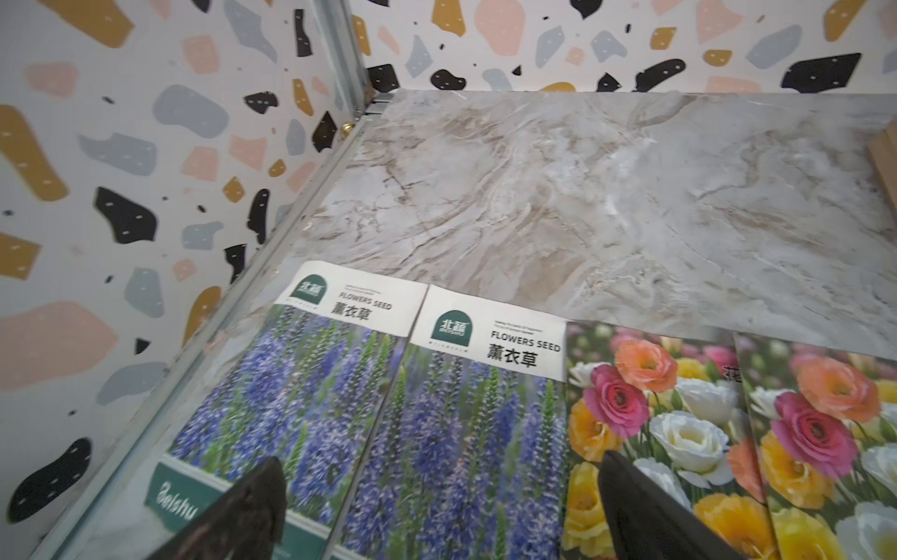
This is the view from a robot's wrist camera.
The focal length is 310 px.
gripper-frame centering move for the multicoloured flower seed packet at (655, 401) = 11.4 cm right; 3.8 cm down
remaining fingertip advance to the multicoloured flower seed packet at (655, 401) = 6.4 cm
